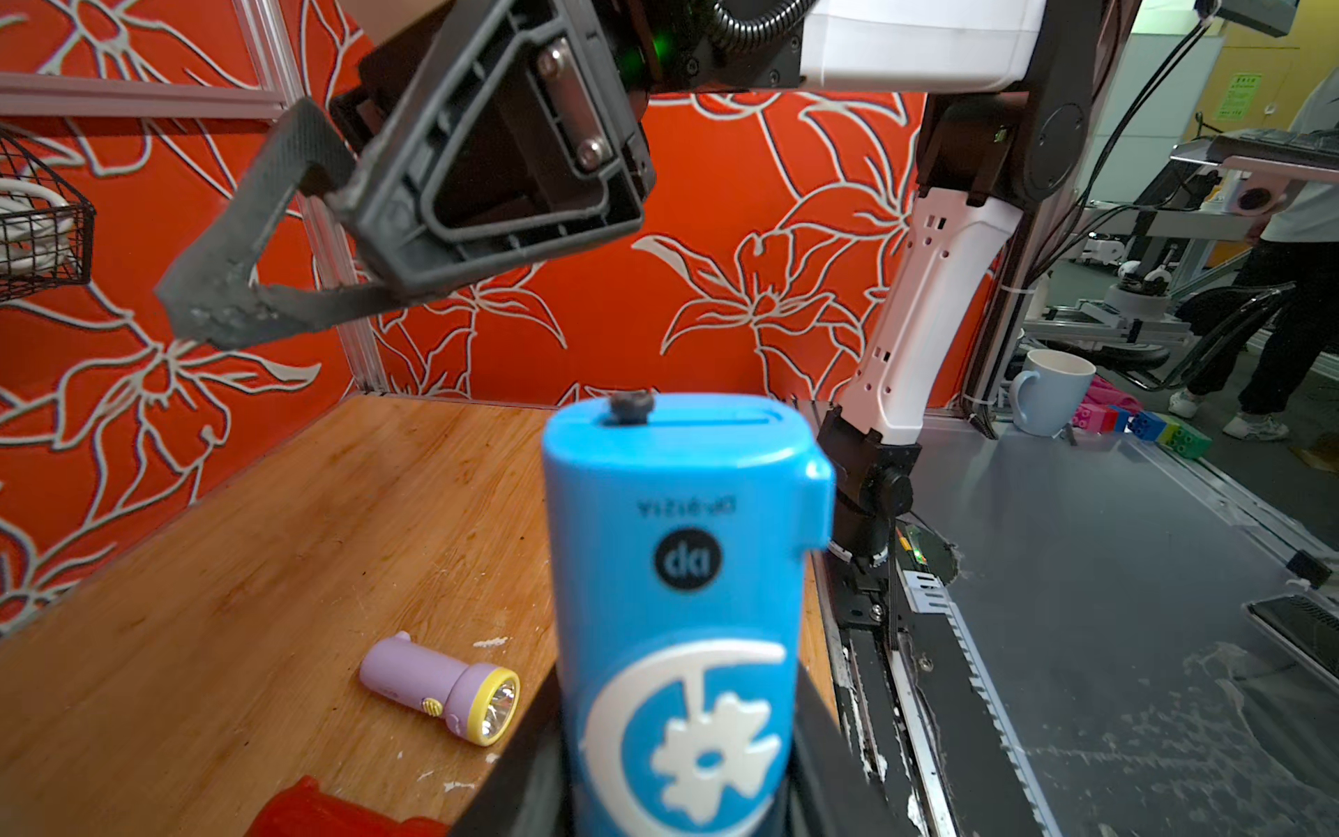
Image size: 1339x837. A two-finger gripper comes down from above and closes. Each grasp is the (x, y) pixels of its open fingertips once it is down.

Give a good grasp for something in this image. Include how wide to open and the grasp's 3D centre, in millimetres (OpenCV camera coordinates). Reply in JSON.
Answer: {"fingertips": [[398, 751], [476, 651]], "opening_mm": 77, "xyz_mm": [-183, 210, 360]}

